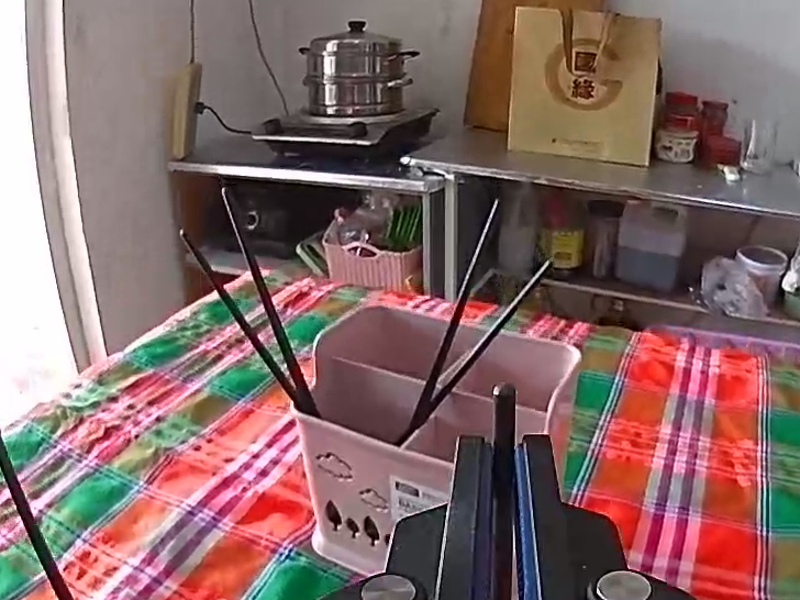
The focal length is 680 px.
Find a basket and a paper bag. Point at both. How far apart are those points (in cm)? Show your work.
Basket: pixel (363, 266), depth ≈ 147.1 cm
Paper bag: pixel (582, 67), depth ≈ 137.4 cm
Gap in the image plane ≈ 63.4 cm
Depth gap = 147.1 - 137.4 = 9.7 cm
Distance = √(gap in the image plane² + depth gap²) = √(63.4² + 9.7²) = 64.1 cm
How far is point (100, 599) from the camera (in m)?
0.341
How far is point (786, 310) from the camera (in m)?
1.514
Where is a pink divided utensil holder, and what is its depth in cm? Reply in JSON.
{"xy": [344, 450], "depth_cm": 36.7}
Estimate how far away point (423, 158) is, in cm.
137.0
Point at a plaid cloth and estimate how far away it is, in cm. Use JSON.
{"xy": [777, 489], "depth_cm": 47.3}
